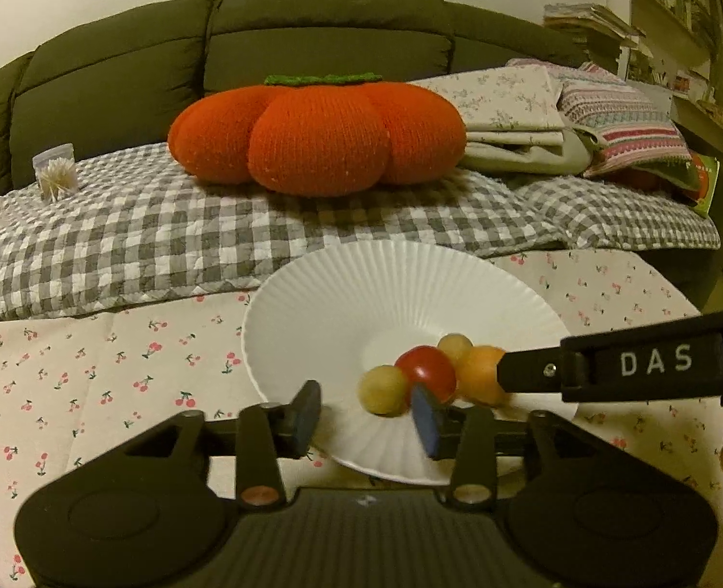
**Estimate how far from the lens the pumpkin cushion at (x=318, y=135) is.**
~27.7 centimetres

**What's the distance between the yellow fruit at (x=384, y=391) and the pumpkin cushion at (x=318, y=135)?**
~21.1 centimetres

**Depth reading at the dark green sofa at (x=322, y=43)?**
~65.3 centimetres

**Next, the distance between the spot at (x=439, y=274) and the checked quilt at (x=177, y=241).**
~22.4 centimetres

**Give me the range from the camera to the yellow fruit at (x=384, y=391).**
~18.2 centimetres

